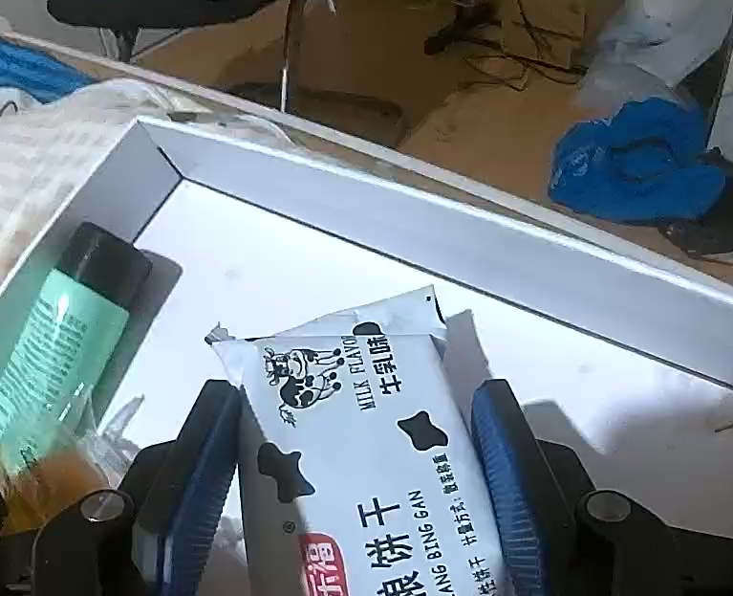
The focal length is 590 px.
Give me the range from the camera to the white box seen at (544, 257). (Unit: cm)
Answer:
13.8 cm or so.
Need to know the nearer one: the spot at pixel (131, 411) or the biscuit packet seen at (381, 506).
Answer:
The closer one is the biscuit packet seen at (381, 506).
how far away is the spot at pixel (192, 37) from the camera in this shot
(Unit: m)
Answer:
The camera is 1.645 m from the spot at pixel (192, 37).
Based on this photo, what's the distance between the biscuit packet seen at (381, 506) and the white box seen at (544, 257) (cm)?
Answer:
Around 7.1 cm, point to point.
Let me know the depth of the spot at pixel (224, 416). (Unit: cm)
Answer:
Approximately 10.8 cm.
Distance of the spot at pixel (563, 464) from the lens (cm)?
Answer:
Maybe 9.3 cm.
